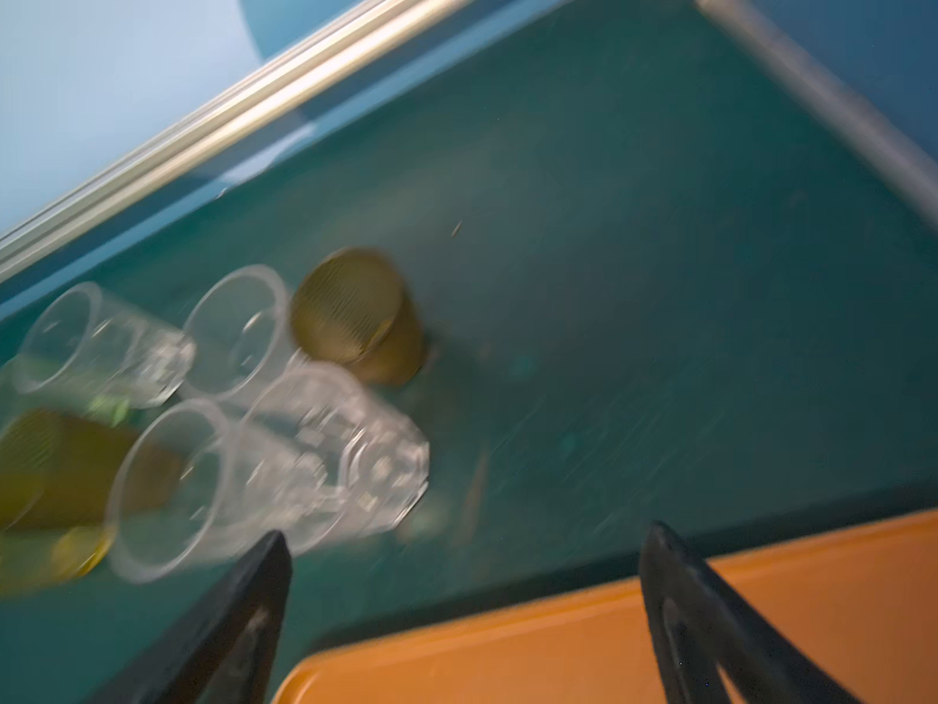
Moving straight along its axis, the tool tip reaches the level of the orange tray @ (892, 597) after 38 mm.
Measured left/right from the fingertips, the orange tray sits 187 mm to the right.
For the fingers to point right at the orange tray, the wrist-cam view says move down.
